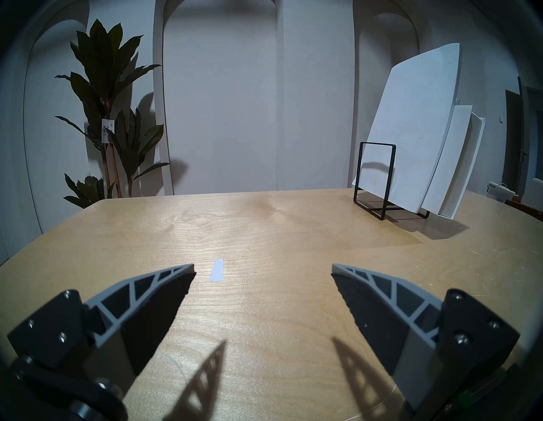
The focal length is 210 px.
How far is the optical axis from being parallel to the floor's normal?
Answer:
70°
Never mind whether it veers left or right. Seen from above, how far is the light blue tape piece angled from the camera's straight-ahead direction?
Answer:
12°
